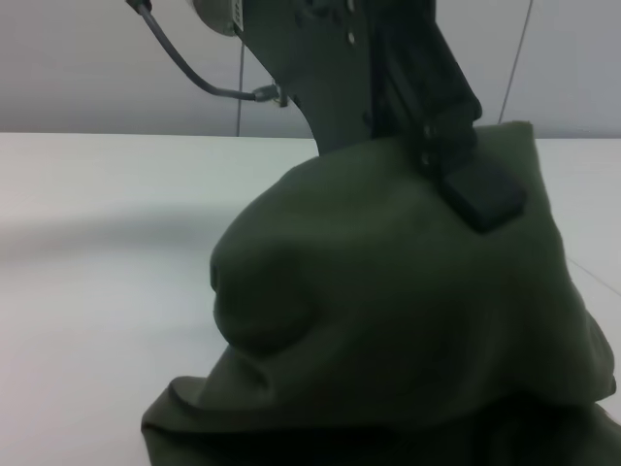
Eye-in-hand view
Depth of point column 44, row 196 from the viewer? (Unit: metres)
0.52 m.
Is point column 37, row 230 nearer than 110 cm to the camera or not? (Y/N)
Y.
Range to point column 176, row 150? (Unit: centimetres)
It's roughly 67 cm from the lens.
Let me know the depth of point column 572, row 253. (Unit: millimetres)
553 mm or so.
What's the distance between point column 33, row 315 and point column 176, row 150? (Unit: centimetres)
Just about 34 cm.
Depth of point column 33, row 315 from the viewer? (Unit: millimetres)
Estimated at 370 mm.
